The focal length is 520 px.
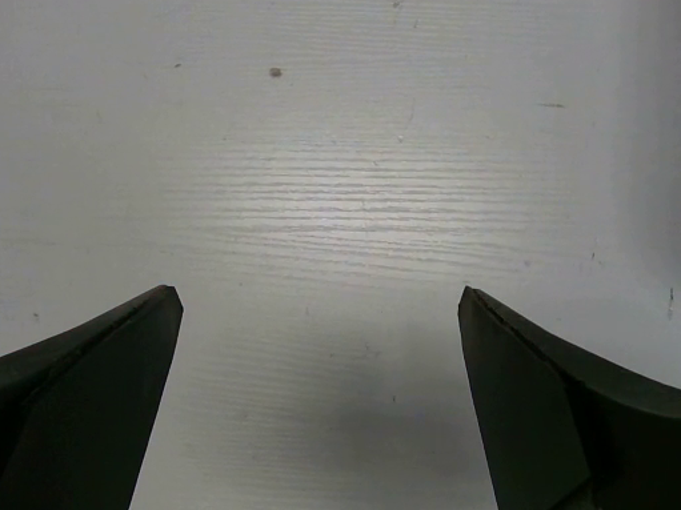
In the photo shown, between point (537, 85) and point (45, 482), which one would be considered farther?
point (537, 85)

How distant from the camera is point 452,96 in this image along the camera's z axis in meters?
0.27

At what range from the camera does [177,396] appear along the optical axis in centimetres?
27.4

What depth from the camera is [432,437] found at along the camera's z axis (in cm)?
25.8

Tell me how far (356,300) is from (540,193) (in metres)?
0.11

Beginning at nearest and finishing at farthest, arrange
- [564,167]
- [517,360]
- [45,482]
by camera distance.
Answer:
[45,482] < [517,360] < [564,167]

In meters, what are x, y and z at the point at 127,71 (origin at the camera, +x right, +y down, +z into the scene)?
(-0.119, -0.103, 0.287)

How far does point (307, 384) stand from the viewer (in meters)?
0.27

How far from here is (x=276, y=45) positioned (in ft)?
0.91

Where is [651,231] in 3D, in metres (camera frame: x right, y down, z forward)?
(0.150, -0.012, 0.250)

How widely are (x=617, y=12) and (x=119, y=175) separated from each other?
10.76 inches

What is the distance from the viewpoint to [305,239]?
0.27m

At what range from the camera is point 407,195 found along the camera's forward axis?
26.5 cm

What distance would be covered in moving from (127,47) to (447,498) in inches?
11.54

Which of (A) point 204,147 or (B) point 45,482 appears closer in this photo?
(B) point 45,482

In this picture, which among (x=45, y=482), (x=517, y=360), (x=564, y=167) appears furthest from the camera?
(x=564, y=167)

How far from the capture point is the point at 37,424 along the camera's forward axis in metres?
0.08

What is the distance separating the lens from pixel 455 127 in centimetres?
26.4

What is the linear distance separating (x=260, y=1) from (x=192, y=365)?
199mm

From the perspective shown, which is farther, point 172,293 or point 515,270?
point 515,270

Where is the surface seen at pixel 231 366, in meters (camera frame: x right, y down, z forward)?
(-0.057, 0.058, 0.272)

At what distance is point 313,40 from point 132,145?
4.49 inches

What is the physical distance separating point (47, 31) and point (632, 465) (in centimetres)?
34.4
